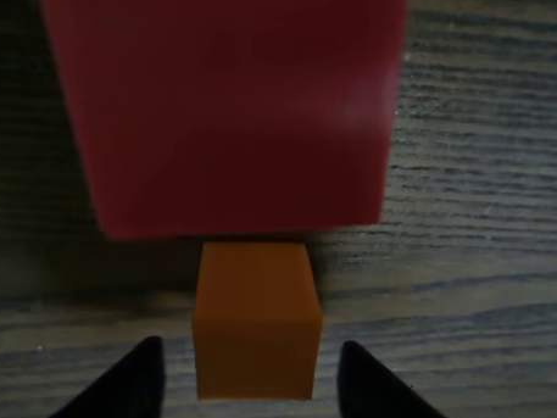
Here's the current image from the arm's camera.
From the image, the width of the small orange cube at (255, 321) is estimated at 1.0 inches.
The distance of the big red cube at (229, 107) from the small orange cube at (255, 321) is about 1.6 inches.
